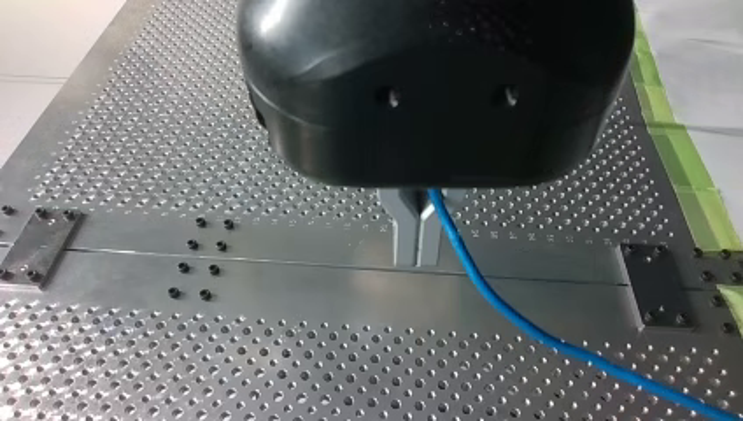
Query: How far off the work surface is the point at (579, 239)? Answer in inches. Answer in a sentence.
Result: Relative to the work surface, the height of the point at (579, 239) is 0.0 inches.
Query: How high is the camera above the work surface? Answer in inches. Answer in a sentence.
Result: The camera is 17.3 inches above the work surface.
